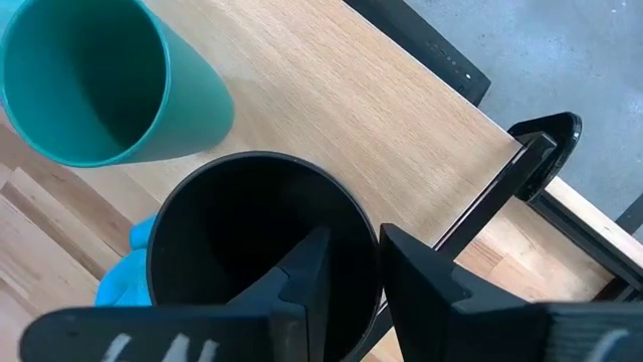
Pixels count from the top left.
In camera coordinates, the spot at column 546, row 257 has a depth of 36.2 cm.
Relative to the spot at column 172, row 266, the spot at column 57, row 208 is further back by 30.1 cm.
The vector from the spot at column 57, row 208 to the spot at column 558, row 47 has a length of 145.5 cm.
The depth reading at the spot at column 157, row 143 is 14.4 cm.
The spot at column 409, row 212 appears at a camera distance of 22.8 cm.
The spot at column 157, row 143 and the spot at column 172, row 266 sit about 6.0 cm from each other.
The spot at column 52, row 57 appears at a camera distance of 15.4 cm.
